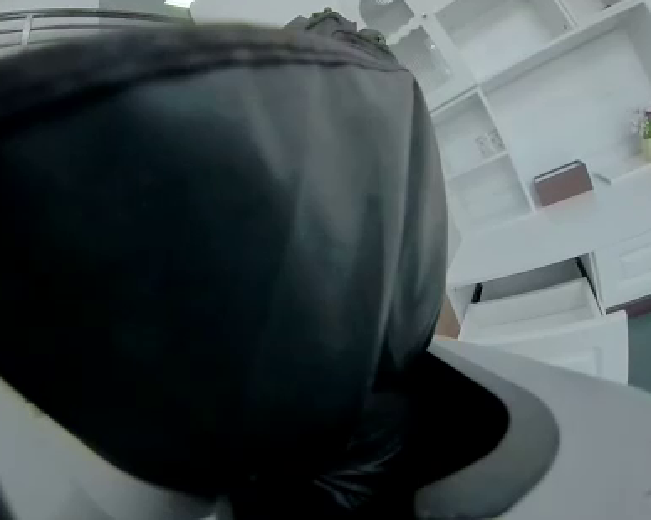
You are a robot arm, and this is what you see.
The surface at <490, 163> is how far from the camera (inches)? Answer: 35.0 inches
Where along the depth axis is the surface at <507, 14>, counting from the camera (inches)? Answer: 21.7 inches
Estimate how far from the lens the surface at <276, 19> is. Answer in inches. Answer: 46.3 inches
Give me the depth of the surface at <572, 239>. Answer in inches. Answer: 17.8 inches
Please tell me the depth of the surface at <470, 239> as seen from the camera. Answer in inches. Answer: 33.6 inches
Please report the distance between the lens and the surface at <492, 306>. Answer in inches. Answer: 25.5 inches
